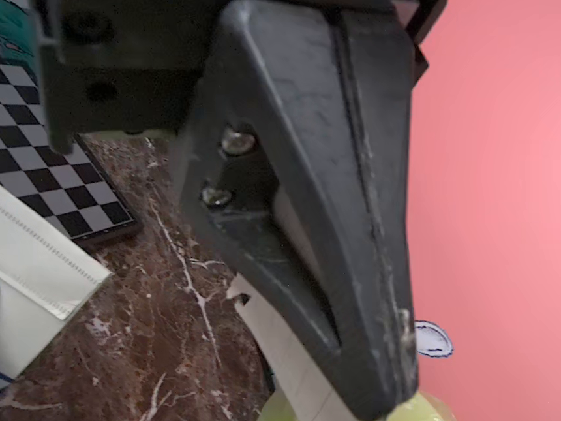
the spot at (531, 182) camera range = 20.9 inches.
estimated depth of the spot at (345, 387) = 3.7 inches.
lens-to-spot at (254, 26) distance = 3.4 inches.
the spot at (472, 362)-the spot at (297, 143) closer to camera = The spot at (297, 143).
the spot at (230, 138) distance from lens = 4.0 inches.
camera-to-spot at (244, 210) distance = 4.9 inches.
direct distance the spot at (531, 182)–the spot at (472, 362) = 9.3 inches.
